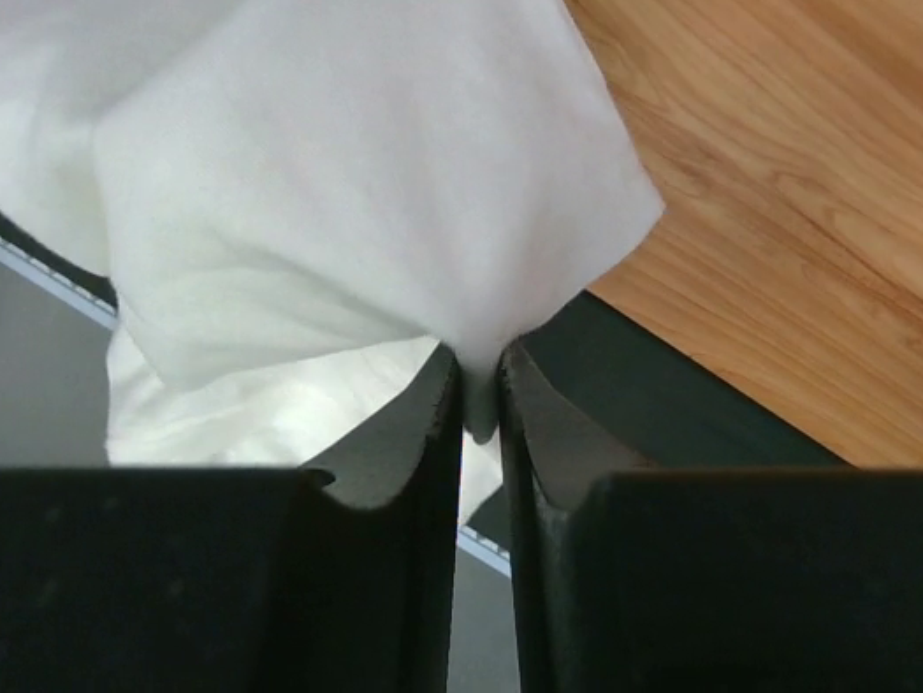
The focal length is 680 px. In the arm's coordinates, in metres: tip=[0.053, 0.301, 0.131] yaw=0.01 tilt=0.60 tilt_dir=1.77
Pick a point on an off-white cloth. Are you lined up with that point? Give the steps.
Off-white cloth: pixel (285, 87)
Going straight down, the gripper lands at: (481, 361)
Offset right in the image ≈ -0.057 m
Offset up in the image ≈ 0.058 m
Image right, in the arm's axes = (cos(yaw), sin(yaw)) = (cos(0.01), sin(0.01)) = (1.000, 0.010)
Image up, in the arm's axes = (-sin(yaw), cos(yaw)) = (-0.010, 1.000)
Move = offset right × image right + offset up × image up = -0.057 × (1.000, 0.010) + 0.058 × (-0.010, 1.000) = (-0.058, 0.057) m
Target = tip + move = (0.053, 0.301) + (-0.058, 0.057) = (-0.005, 0.358) m
Distance to move = √((-0.058)² + 0.057²) = 0.081 m
Lined up (within 0.02 m)? 0.081 ≥ 0.02, so no
